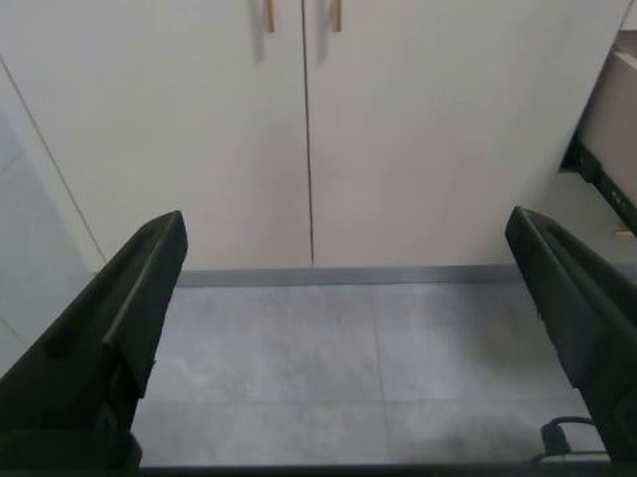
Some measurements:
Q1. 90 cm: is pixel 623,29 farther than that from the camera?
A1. no

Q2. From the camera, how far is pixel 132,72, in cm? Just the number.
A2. 57.7

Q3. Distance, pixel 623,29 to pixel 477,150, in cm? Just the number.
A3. 23.3

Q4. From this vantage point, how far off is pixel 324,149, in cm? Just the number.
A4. 67.4

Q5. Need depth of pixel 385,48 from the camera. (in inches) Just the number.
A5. 22.5

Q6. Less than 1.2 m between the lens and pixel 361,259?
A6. yes

